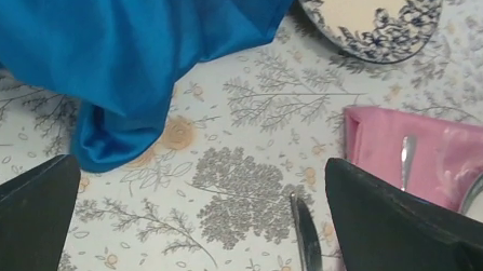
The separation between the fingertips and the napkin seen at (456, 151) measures 44.8 centimeters.
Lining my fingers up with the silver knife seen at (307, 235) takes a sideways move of 9.9 centimeters to the right.
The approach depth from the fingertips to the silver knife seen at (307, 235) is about 8.9 centimeters.
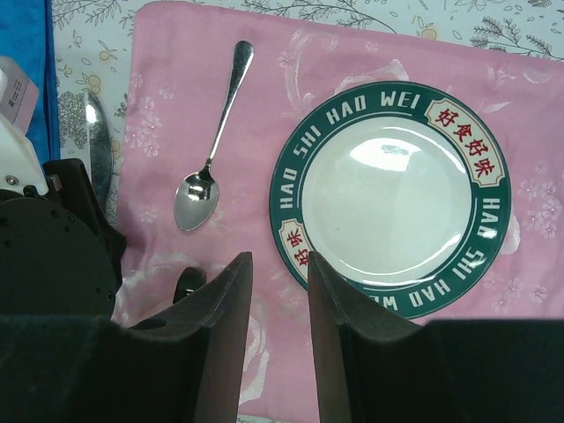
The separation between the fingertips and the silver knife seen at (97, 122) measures 25.4 centimeters.
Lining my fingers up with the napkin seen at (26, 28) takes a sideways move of 22.5 centimeters to the left.
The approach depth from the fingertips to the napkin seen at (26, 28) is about 23.8 centimeters.
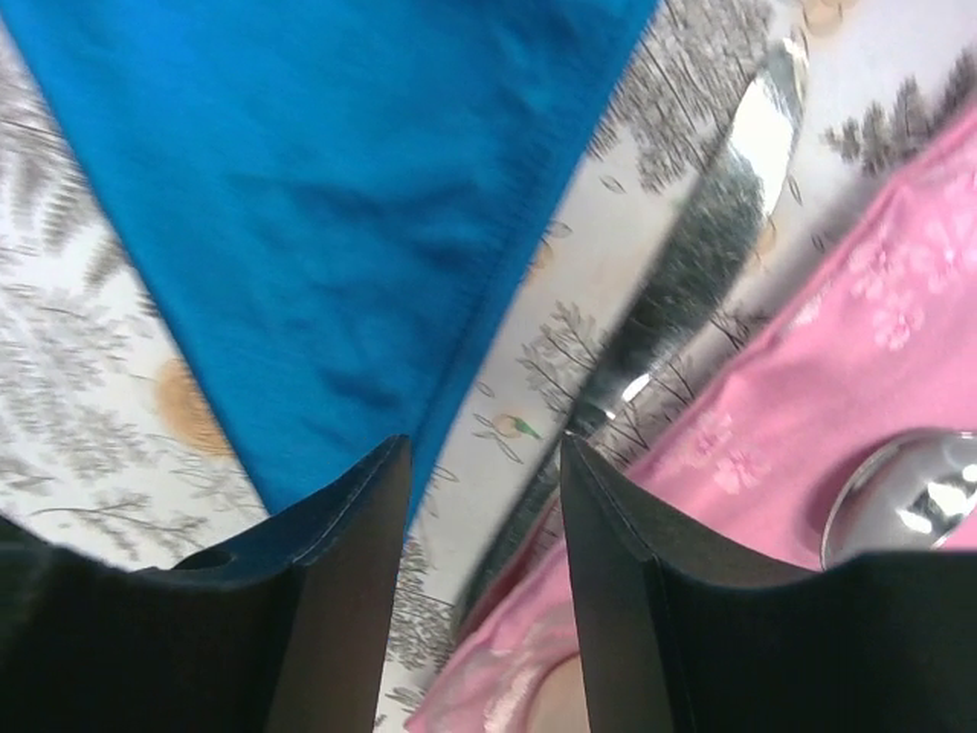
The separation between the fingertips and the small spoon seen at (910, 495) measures 12.2 centimeters.
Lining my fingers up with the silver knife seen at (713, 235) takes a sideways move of 6.3 centimeters to the right.
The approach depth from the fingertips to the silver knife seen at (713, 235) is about 5.3 centimeters.
